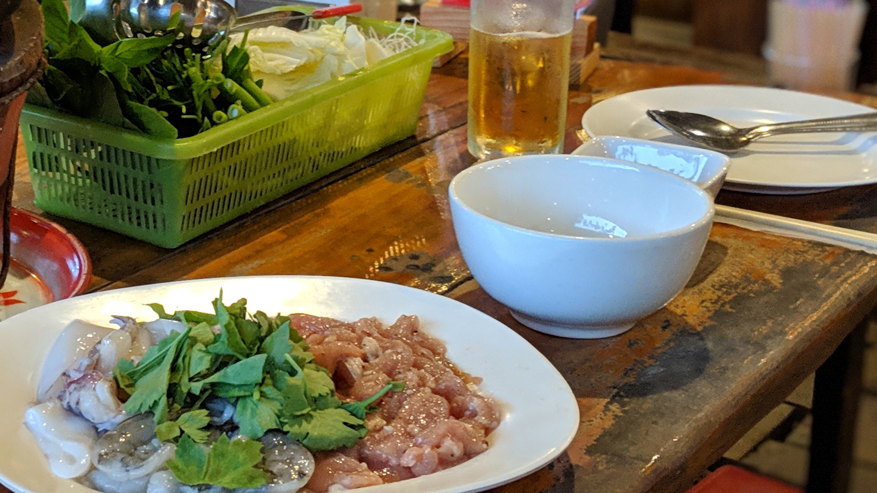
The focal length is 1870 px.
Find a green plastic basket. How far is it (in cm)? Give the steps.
Position in the image: (225, 150)
Endpoints: (33, 200), (426, 89)
Span in the image = √((426 - 33)² + (200 - 89)²) = 408 px
True span ≈ 25.0 cm
Depth = focal length × true span / span in the image = 1870 × 25.0 / 408 = 114.6 cm
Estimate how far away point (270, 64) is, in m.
1.217
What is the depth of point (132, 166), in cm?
110.7
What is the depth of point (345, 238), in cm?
112.7
